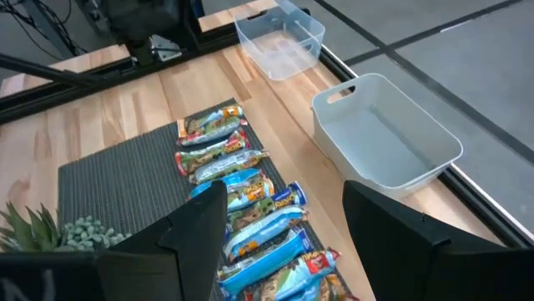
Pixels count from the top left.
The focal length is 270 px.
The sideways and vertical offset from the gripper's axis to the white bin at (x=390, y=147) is 20.2 centimeters right and 10.6 centimeters down.
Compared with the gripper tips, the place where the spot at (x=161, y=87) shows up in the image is higher.
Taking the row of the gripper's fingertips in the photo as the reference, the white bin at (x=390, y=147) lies above it.
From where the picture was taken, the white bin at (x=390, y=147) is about 46.1 centimeters away.
